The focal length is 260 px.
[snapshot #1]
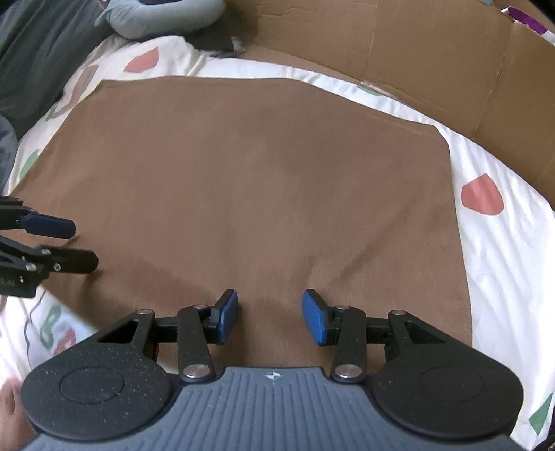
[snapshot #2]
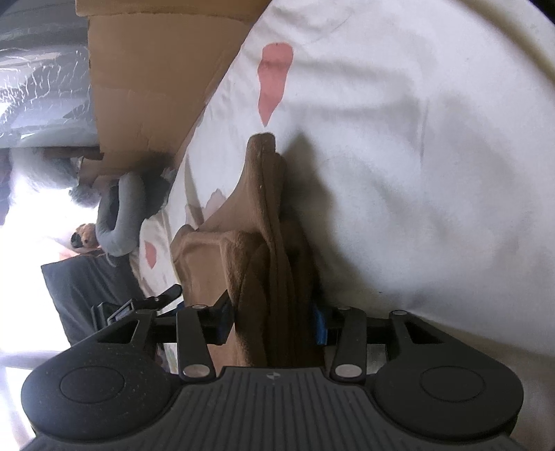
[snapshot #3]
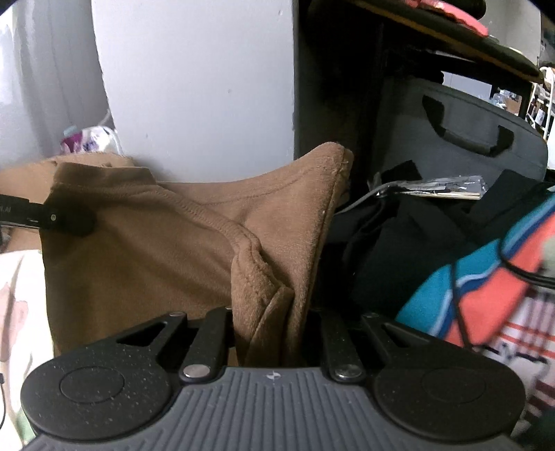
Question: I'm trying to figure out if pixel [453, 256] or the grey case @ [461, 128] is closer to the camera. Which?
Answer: Looks like pixel [453, 256].

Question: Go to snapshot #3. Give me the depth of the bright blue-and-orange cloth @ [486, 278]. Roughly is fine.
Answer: Its depth is about 4 inches.

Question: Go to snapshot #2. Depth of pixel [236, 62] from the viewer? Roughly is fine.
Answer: About 9 inches.

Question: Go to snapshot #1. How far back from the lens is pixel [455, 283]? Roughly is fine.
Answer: I'd estimate 6 inches.

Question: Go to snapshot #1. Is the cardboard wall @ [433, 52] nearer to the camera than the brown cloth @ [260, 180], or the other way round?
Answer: Going with the brown cloth.

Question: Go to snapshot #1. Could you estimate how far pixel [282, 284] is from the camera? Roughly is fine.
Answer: Roughly 7 inches.

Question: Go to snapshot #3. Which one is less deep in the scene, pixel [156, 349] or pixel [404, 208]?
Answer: The nearer one is pixel [156, 349].

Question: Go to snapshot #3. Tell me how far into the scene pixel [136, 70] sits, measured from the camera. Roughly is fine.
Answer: I'd estimate 9 inches.

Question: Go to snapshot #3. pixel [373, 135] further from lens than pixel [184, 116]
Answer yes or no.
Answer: Yes

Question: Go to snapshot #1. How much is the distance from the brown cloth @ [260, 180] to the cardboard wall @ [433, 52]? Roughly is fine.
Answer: Estimated: 13 inches.

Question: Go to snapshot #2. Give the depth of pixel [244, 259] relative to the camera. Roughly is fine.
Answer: 5 inches or so.

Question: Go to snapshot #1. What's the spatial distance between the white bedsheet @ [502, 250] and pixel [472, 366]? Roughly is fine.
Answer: Close to 8 inches.

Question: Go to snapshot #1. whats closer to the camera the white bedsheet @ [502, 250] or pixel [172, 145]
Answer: Looks like the white bedsheet @ [502, 250].

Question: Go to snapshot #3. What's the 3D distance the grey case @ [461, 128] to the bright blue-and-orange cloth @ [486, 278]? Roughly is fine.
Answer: About 16 inches apart.

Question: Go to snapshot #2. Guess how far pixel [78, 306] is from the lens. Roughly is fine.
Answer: It's about 28 inches away.

